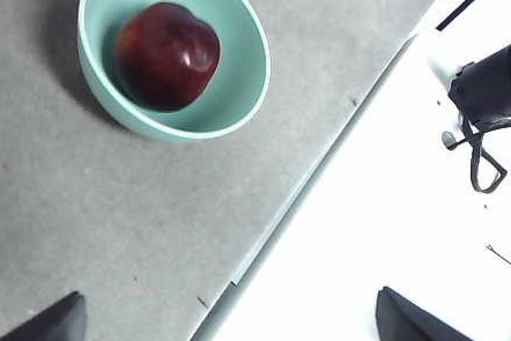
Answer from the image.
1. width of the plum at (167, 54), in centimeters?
Approximately 6.1 cm.
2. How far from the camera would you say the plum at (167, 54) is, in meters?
I'd say 0.298 m.
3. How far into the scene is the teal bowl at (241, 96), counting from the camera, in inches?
Approximately 13.4 in.
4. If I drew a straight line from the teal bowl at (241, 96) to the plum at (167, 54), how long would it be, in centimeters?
I get 6.2 cm.
